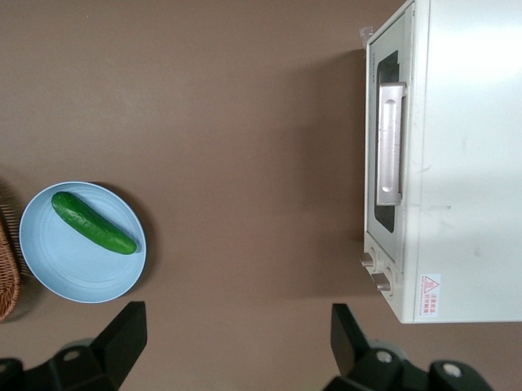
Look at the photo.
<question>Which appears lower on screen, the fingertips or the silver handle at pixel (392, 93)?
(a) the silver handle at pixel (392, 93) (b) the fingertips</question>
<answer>(b)</answer>
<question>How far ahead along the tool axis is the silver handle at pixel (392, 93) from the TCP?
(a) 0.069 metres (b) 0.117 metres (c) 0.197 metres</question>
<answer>(c)</answer>
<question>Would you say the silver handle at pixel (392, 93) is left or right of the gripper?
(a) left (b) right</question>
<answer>(b)</answer>
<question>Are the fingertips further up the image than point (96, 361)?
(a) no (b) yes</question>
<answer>(b)</answer>
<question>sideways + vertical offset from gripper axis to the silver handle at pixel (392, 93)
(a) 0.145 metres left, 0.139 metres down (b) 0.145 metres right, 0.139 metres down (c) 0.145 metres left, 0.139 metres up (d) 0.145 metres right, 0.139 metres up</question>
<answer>(d)</answer>
